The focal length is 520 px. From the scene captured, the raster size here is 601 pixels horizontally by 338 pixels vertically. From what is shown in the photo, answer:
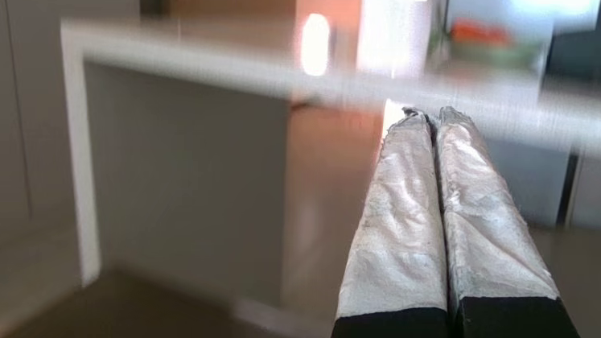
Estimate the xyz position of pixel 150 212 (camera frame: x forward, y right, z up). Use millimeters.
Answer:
(1061, -278, -83)

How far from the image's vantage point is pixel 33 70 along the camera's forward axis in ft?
6.524

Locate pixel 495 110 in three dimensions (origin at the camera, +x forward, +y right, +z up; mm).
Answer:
(545, 211, 63)

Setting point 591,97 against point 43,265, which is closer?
point 591,97

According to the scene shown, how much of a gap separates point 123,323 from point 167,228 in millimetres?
486

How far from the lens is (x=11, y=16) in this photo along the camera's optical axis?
1.890 m

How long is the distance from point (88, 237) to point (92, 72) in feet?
0.922

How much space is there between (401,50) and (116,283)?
1.540 feet

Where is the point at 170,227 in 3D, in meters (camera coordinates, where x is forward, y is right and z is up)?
(1.116, -0.255, -0.117)

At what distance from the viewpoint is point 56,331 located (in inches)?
24.50

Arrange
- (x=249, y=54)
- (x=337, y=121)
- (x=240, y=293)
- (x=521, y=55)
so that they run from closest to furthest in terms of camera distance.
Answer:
(x=249, y=54) < (x=521, y=55) < (x=240, y=293) < (x=337, y=121)

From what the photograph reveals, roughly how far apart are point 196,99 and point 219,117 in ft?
0.287

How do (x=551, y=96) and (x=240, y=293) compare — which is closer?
(x=551, y=96)

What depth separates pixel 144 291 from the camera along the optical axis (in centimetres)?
69.6

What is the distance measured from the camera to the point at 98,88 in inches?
35.10

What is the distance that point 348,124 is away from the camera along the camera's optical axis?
12.508 feet

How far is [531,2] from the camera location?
203.9cm

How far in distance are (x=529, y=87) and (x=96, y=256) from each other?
75.9 centimetres

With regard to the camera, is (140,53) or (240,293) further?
(240,293)

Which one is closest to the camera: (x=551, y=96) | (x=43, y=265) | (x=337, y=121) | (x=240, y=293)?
(x=551, y=96)

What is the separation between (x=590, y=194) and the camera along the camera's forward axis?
2.223 metres

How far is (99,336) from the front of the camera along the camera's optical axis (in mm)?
613

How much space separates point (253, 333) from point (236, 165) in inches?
27.13
